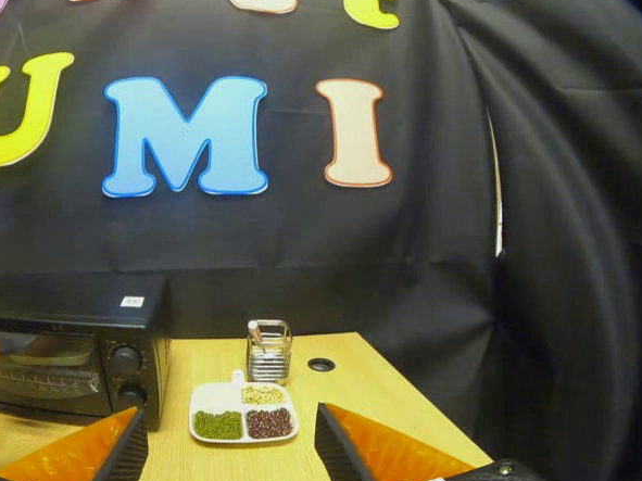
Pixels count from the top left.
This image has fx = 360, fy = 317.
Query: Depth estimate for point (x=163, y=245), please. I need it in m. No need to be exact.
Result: I'd estimate 0.64 metres.
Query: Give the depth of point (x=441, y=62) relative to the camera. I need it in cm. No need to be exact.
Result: 86 centimetres.
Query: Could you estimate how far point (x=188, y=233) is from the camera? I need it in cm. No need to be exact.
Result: Approximately 66 centimetres.
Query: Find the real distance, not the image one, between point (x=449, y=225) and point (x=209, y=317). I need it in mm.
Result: They're about 631 millimetres apart.
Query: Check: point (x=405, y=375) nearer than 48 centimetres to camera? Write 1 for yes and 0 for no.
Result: 0
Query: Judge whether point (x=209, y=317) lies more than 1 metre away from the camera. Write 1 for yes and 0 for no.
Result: 0
